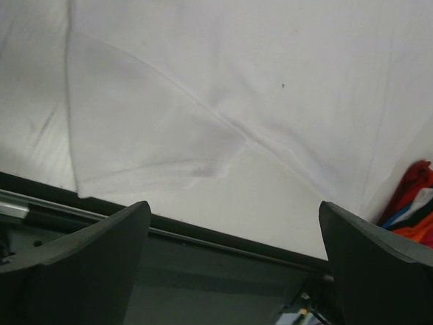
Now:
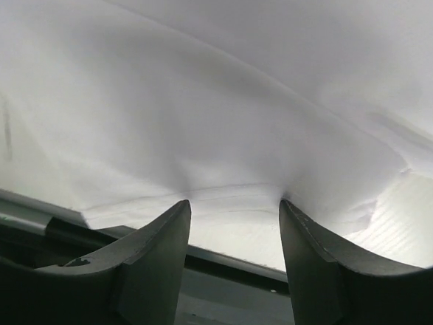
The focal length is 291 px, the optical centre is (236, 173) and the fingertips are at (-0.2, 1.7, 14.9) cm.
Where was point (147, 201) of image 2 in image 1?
[126, 172]
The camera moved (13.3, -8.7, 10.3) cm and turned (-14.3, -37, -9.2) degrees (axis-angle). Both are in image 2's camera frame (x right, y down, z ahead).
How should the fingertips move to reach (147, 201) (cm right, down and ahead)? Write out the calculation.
Same point in image 1: (126, 172)
Lens distortion: small
Without the rotation = (126, 172) rotated by (14.3, 37, 9.2) degrees = (329, 94)
Shift in x = 329 - 147 = 182 px
Pixels from centre = 329 - 236 = 93 px
Depth = (focal length * move right - pixels from centre * move ahead) / shift = (291 * 13.3 - 93 * 10.3) / 182 = (3870.3 - 957.9) / 182 = 2912.4 / 182 = 16.0 cm
Right of the camera = (x - centre x) * depth / focal length = (147 - 236) * 16.0 / 291 = -4.9 cm
Down from the camera = (y - centre y) * depth / focal length = (201 - 173) * 16.0 / 291 = 1.5 cm
Offset = (right, down, depth) - fingertips = (-4.9, 1.5, 16.0) - (-0.2, 1.7, 14.9) = (-4.7, -0.2, 1.1) cm
If I closed now, would that point be between the fingertips? maybe
